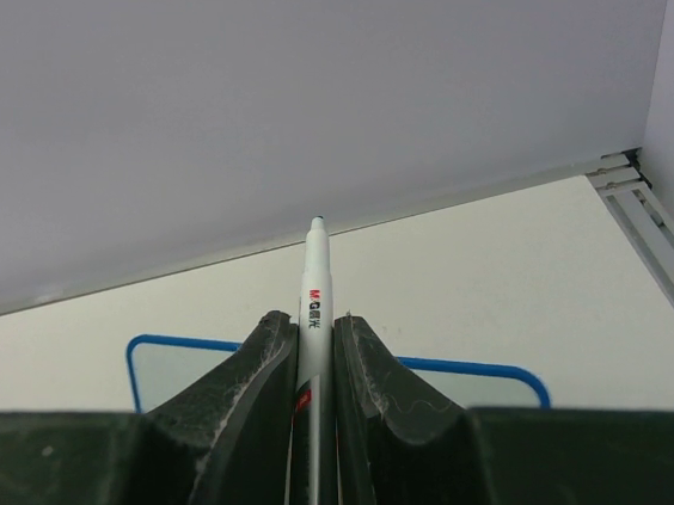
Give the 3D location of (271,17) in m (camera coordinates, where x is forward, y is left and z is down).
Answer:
(0.523, 0.066, -0.237)

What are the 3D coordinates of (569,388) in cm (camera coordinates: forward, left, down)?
(46.5, -20.8, 12.2)

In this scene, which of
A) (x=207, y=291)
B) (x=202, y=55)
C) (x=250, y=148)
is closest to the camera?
(x=202, y=55)

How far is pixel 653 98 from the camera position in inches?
23.78

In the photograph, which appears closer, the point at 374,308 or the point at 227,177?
the point at 374,308

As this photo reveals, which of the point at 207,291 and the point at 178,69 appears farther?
the point at 207,291

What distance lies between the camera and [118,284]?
765mm

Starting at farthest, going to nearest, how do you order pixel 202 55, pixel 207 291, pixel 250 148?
pixel 207 291 > pixel 250 148 > pixel 202 55

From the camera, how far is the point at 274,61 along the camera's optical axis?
55.6 cm

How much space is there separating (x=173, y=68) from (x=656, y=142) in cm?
56.0

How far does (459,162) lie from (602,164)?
18.2cm

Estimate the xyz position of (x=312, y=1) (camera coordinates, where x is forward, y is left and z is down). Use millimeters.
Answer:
(514, 24, -248)

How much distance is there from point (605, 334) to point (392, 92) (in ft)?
1.103

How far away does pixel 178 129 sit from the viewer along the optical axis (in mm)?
608

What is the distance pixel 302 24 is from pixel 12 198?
0.444 metres

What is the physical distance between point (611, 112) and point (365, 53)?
0.308m

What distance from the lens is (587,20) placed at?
54.4 cm

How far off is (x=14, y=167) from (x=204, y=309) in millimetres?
294

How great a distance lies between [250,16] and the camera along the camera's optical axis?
520mm

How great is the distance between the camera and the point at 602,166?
2.168ft

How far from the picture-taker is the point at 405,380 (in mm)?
91

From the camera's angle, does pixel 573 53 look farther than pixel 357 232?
No

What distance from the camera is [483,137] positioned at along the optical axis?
64.0cm
